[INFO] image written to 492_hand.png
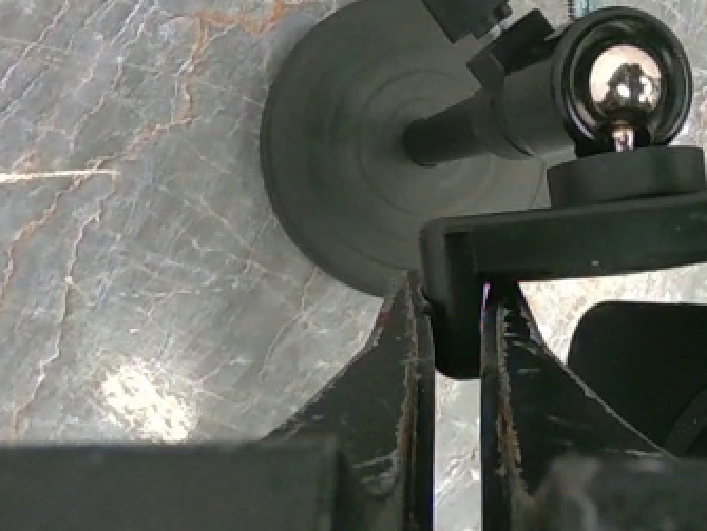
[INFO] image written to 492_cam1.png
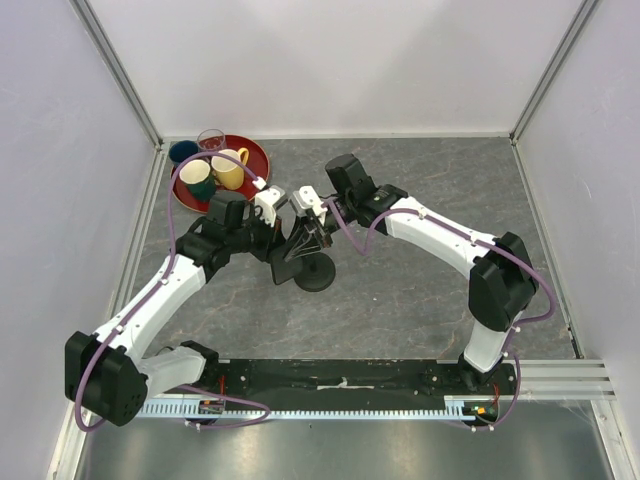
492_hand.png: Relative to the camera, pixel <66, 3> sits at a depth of 289 mm.
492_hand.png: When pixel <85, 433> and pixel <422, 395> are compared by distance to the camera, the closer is pixel <422, 395>.
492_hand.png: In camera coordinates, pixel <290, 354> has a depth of 304 mm.
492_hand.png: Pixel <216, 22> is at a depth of 296 mm.
